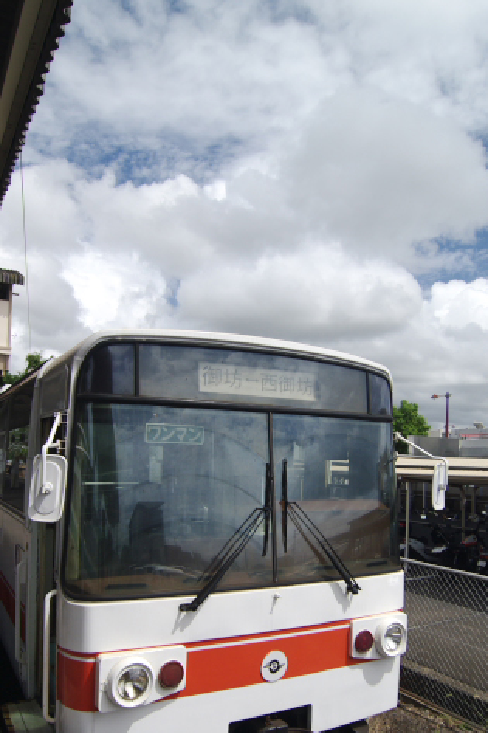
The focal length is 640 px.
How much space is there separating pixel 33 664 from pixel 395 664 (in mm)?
2391

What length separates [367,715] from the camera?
3774 mm

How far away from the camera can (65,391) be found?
351 cm

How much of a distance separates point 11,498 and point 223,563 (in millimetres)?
2667

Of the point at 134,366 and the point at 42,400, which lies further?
the point at 42,400

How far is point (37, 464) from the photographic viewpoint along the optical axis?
3064 millimetres

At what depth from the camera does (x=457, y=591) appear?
991 cm

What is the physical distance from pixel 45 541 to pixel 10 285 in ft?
78.7

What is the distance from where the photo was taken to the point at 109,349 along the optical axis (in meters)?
3.33

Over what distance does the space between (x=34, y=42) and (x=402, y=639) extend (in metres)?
5.12

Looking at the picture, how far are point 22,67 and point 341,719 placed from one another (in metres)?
5.49

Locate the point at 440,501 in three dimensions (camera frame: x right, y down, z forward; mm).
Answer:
(1336, 917, 4220)

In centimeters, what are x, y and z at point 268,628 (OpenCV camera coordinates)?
(14, 144, 337)

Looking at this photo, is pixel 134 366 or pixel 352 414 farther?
pixel 352 414

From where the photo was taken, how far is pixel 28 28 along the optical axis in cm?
504

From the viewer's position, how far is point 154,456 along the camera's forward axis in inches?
130

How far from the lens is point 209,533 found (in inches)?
133

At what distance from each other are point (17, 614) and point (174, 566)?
2024mm

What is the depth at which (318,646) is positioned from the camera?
3.56 m

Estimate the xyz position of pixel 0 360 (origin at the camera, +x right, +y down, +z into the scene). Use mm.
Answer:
(-9355, -172, 24995)

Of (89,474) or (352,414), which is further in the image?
(352,414)
